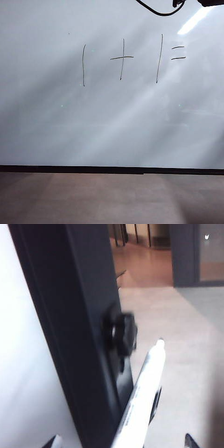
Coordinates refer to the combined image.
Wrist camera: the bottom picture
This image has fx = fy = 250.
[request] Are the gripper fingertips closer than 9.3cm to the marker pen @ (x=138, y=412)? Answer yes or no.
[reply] yes
